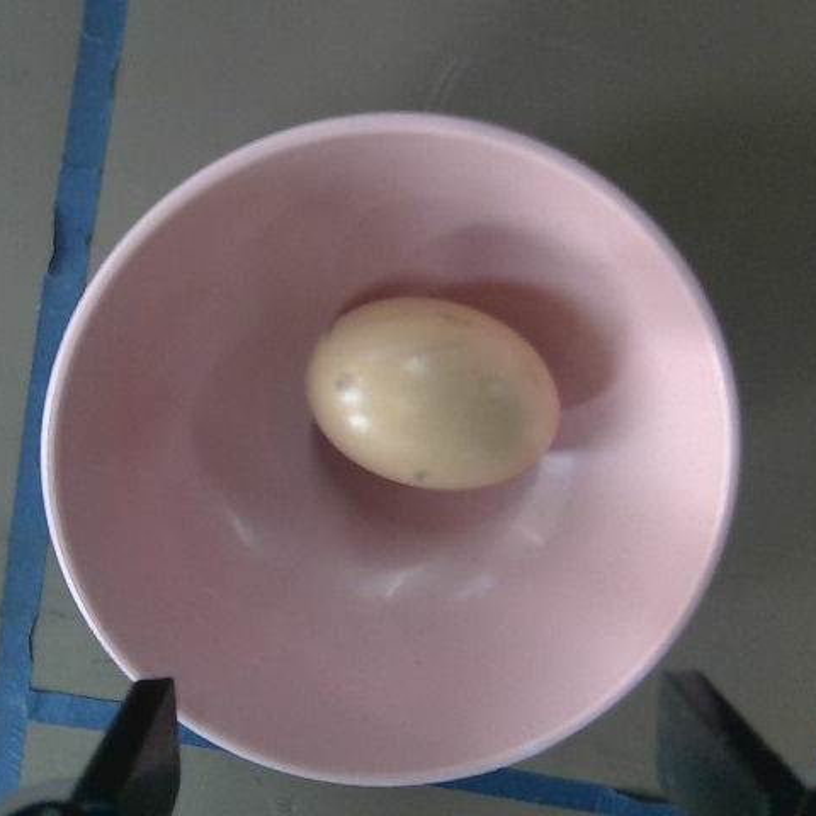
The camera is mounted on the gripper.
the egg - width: 57 millimetres
